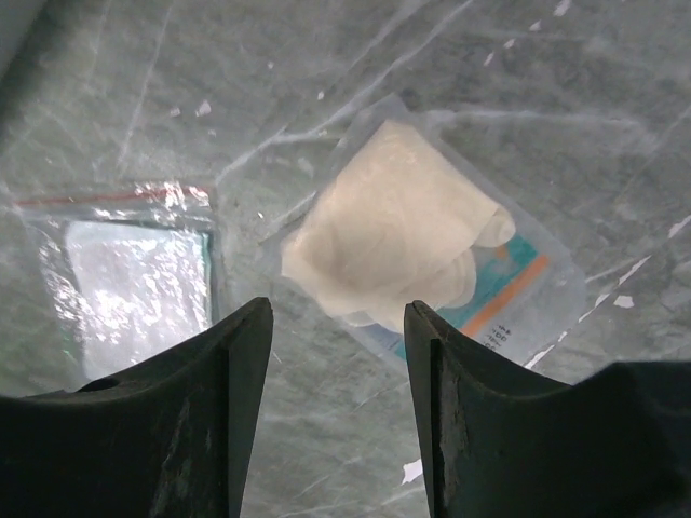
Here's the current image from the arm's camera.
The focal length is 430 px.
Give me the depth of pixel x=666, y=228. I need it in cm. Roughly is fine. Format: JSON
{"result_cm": 18}

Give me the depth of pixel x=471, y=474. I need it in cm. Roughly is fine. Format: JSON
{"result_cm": 7}

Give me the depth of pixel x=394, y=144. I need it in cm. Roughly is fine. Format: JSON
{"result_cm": 17}

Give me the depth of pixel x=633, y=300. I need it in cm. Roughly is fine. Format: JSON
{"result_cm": 19}

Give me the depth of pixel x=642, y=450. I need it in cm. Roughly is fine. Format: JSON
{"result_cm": 4}

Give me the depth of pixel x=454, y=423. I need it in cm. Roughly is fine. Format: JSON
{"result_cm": 8}

